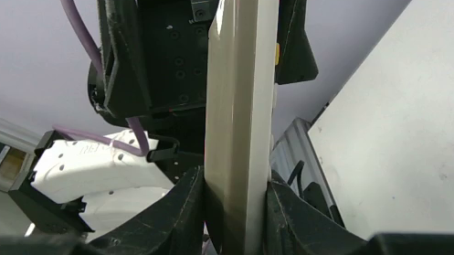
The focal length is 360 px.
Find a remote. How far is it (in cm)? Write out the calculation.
Pixel: (240, 96)
Endpoints: (207, 85), (274, 88)
Apparent size = √((274 - 207)² + (88 - 85)²) = 67 px
Physical size ≈ 2.2 cm
Depth = focal length · physical size / apparent size = 360 · 2.2 / 67 = 11.8 cm
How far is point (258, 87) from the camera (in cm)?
11.3
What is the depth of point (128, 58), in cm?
14.7
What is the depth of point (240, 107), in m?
0.11
